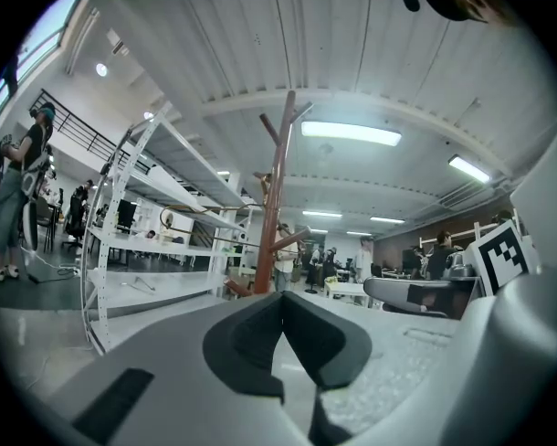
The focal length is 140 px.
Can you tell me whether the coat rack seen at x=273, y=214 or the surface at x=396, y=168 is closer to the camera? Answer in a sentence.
The coat rack seen at x=273, y=214 is closer.
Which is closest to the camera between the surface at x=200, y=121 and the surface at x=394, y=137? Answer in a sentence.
It's the surface at x=394, y=137.
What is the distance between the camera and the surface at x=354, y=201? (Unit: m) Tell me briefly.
3.72 metres.
